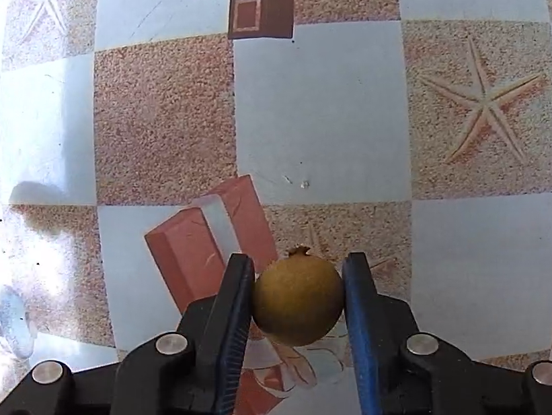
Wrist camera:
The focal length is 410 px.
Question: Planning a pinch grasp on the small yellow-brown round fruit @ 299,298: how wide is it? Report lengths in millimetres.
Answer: 27 mm

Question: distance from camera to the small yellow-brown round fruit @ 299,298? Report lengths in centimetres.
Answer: 10.8 cm

